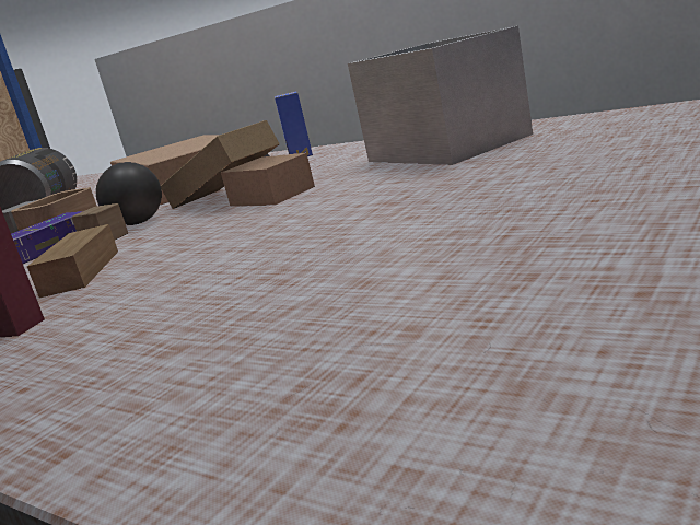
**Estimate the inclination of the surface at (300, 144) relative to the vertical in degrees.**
0

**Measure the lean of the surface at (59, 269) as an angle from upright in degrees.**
0

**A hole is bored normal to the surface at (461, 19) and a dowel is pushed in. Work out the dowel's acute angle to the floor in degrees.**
0

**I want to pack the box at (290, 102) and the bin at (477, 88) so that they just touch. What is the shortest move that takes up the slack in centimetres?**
13

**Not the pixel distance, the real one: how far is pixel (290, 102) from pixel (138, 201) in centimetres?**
24

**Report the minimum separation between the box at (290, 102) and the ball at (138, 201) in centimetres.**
19

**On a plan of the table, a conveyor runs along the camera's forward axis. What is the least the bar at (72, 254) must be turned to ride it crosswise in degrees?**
86

